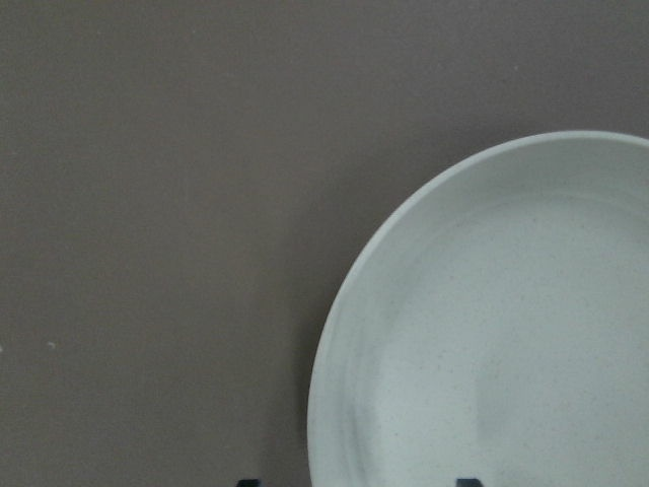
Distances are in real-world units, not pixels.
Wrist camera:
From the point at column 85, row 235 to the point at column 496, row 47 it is 17.6 cm.
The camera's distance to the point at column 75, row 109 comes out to 17.4 cm.
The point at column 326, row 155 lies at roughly 18.2 cm from the camera.
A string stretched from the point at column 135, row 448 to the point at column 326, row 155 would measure 12.8 cm.
